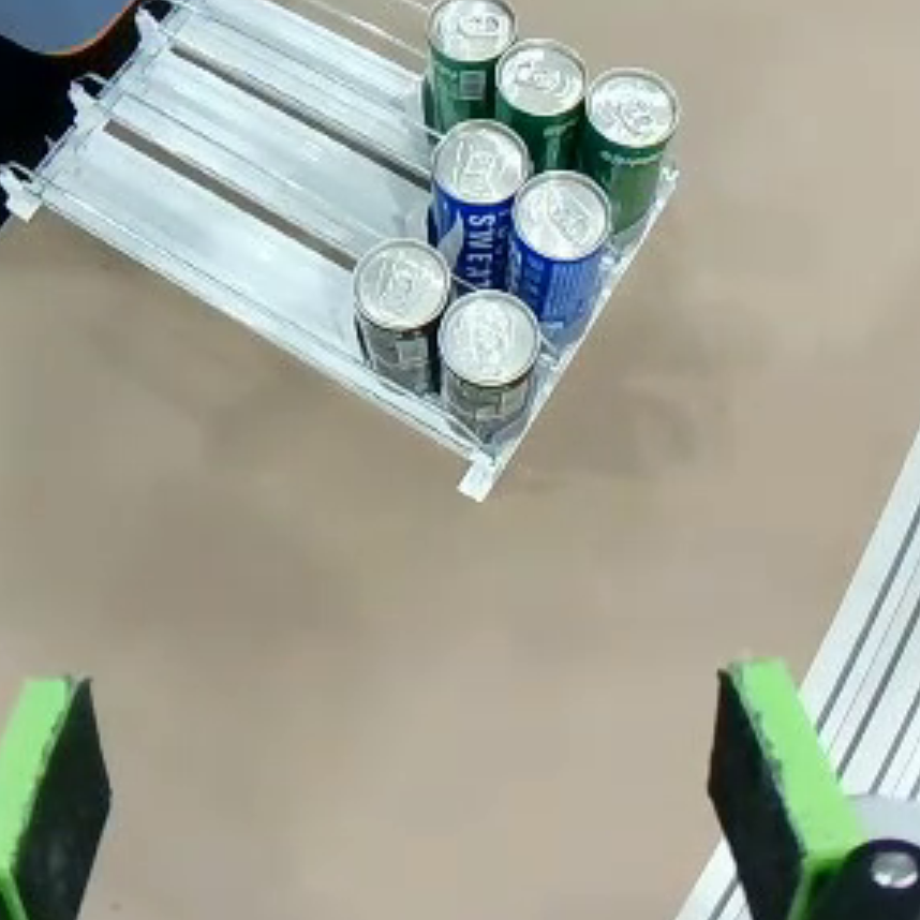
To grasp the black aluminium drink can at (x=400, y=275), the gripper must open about 4.2 cm.
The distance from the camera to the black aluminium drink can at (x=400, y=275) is 60.2 cm.
